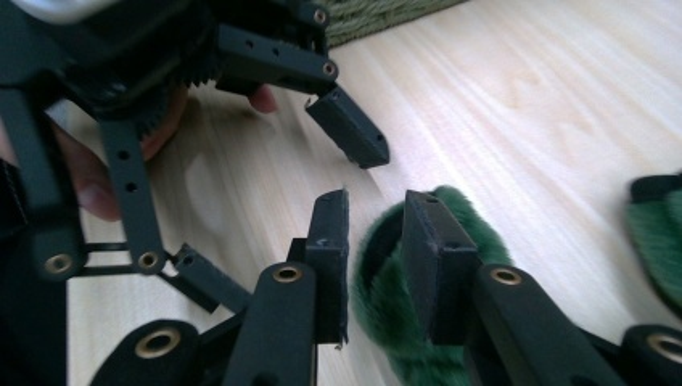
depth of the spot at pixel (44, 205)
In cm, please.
About 9.8 cm.
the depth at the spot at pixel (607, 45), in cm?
About 20.2 cm.
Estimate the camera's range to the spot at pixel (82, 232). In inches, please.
About 4.4 in.
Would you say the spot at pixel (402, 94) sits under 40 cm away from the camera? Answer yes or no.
Yes.
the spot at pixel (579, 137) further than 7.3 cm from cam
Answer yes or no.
Yes.
